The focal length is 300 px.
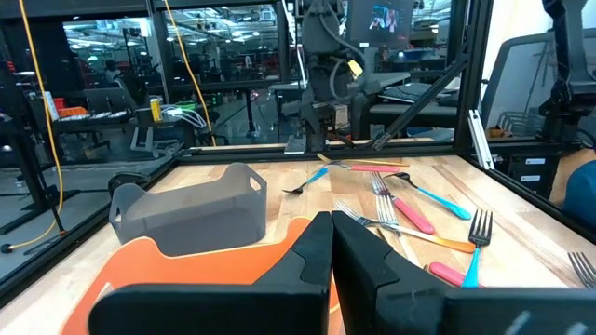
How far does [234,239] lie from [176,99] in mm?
3438

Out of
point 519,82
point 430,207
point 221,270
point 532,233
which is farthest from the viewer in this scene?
point 519,82

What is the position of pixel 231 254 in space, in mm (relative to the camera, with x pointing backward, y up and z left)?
(-331, -92, 76)

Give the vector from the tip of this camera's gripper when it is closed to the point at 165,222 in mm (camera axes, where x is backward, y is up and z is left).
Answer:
(-259, -45, 176)

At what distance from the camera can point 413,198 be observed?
1.767ft

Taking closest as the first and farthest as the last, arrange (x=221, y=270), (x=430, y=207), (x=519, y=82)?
(x=221, y=270) < (x=430, y=207) < (x=519, y=82)

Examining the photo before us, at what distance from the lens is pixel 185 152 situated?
0.845m

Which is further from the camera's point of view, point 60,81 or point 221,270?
point 60,81

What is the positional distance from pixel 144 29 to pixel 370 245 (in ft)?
13.966

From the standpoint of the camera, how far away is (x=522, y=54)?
112.4 centimetres

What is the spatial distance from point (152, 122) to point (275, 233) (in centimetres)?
201.3

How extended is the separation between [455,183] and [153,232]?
538mm

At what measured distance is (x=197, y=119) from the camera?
2.326m

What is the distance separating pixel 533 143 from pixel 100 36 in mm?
4308

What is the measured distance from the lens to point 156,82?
3581mm

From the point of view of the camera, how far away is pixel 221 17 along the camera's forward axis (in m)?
3.489

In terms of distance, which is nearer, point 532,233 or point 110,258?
point 110,258

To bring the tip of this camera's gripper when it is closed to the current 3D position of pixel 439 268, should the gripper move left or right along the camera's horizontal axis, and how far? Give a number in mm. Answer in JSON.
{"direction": "right", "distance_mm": 153}

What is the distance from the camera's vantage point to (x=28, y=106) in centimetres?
202.9

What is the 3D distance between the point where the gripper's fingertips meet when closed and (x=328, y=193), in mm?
474

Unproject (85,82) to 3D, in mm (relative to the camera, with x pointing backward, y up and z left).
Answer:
(-3615, 1070, 2614)

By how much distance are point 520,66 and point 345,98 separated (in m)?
0.987

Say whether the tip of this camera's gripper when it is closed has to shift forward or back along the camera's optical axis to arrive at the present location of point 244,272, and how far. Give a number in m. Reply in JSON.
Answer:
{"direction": "forward", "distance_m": 0.227}

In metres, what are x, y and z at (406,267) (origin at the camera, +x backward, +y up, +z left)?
(-0.064, -0.021, -0.023)

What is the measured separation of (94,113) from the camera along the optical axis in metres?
2.336

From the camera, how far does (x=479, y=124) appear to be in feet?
2.300

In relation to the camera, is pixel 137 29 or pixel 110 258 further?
pixel 137 29
